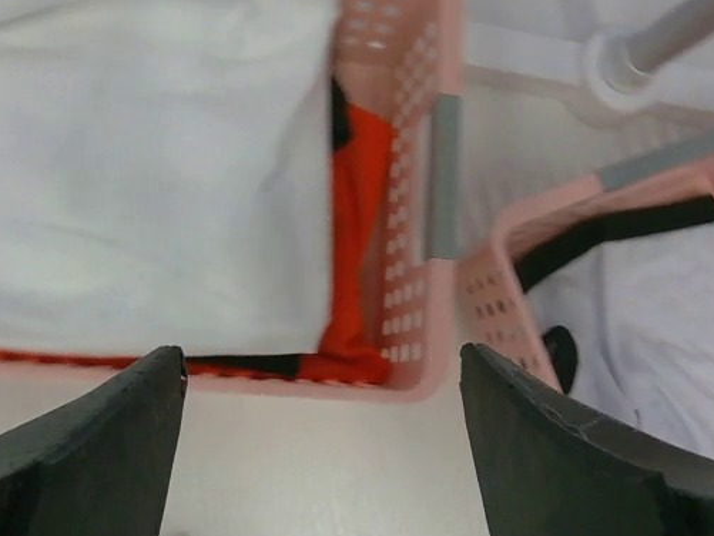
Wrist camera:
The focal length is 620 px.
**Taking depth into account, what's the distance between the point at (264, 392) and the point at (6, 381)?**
15.0 cm

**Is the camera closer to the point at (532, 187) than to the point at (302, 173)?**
no

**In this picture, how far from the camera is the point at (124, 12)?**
It's roughly 28.9 cm from the lens.

